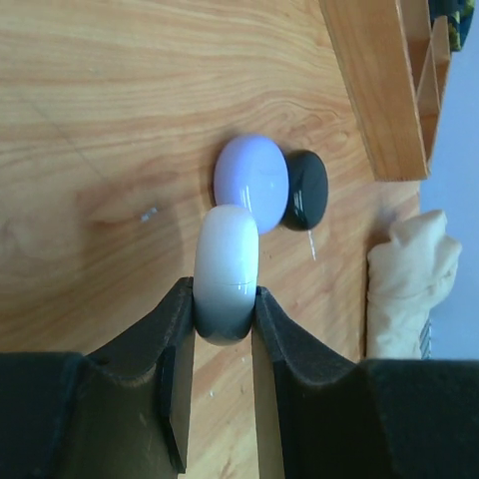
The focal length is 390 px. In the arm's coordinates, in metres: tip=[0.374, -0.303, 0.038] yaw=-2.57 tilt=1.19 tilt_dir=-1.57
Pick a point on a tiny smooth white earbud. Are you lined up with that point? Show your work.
Tiny smooth white earbud: pixel (226, 263)
Where the gripper would land if lowered vertically: (169, 285)
Error right in the image: about -0.026 m, after correcting for the viewing angle (in raw pixels, the point is right of the landing spot)
Error up in the image: about 0.012 m
Image right, in the arm's axes = (cos(yaw), sin(yaw)) = (cos(-2.57), sin(-2.57)) = (-0.841, -0.541)
Image up, in the arm's axes = (-sin(yaw), cos(yaw)) = (0.541, -0.841)
Move = error right * image right + error up * image up = -0.026 * (-0.841, -0.541) + 0.012 * (0.541, -0.841) = (0.028, 0.004) m
Target = tip + move = (0.374, -0.303) + (0.028, 0.004) = (0.402, -0.299) m
Distance to move = sqrt(0.028^2 + 0.004^2) = 0.028 m
Lined up (within 0.02 m)? 0.028 >= 0.02, so no
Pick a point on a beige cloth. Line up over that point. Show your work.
Beige cloth: pixel (412, 268)
Where the gripper would land if lowered vertically: (169, 285)
Error right in the image: about 0.278 m
Error up in the image: about 0.003 m
Image right, in the arm's axes = (cos(yaw), sin(yaw)) = (cos(-2.57), sin(-2.57)) = (-0.841, -0.541)
Image up, in the arm's axes = (-sin(yaw), cos(yaw)) = (0.541, -0.841)
Move = error right * image right + error up * image up = 0.278 * (-0.841, -0.541) + 0.003 * (0.541, -0.841) = (-0.232, -0.153) m
Target = tip + move = (0.374, -0.303) + (-0.232, -0.153) = (0.142, -0.456) m
Distance to move = sqrt((-0.232)^2 + (-0.153)^2) = 0.278 m
Lined up before the move (within 0.02 m)? 0.278 >= 0.02, so no
